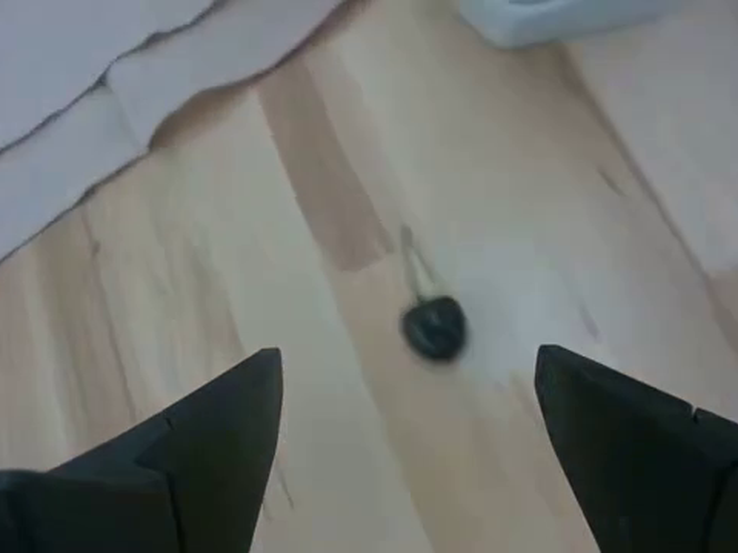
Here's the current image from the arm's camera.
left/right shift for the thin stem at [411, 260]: Right: 0.4 in
